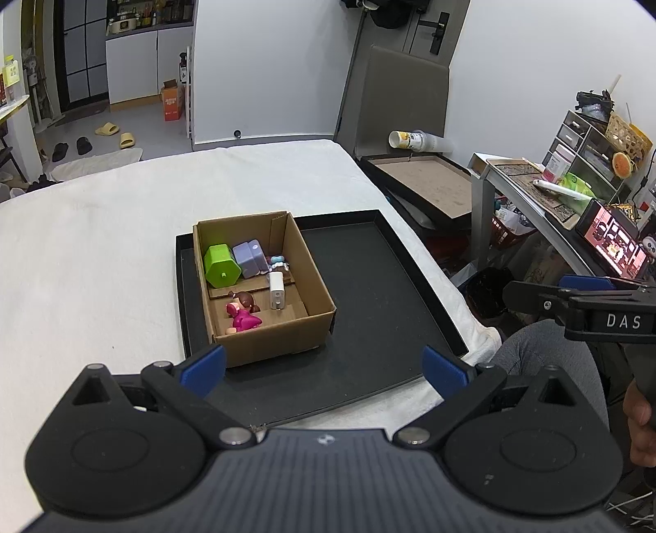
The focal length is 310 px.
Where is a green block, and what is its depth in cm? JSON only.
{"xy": [222, 271], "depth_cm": 45.1}
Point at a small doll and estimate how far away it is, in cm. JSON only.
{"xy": [242, 304], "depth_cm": 43.6}
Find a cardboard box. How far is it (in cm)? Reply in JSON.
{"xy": [297, 328], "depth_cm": 37.3}
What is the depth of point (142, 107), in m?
2.059
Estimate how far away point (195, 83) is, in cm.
132.6
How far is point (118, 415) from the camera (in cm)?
5.6
